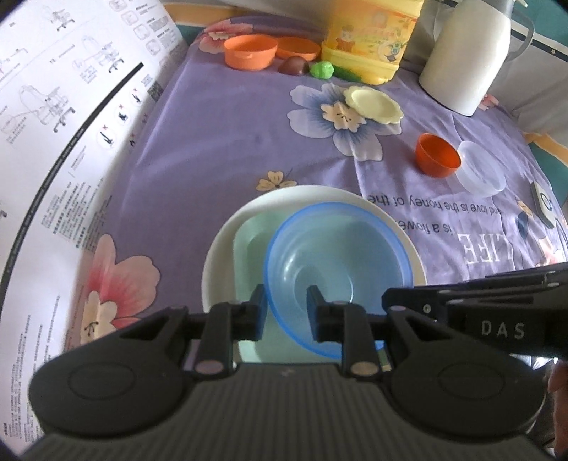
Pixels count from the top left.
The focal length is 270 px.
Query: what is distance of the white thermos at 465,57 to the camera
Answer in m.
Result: 0.330 m
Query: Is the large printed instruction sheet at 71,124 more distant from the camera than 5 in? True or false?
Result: True
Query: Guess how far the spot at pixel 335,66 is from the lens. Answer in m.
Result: 0.401 m
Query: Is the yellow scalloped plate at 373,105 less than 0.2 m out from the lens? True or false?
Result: False
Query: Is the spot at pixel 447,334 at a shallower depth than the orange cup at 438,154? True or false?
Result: True
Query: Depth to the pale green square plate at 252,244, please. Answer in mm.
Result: 226 mm
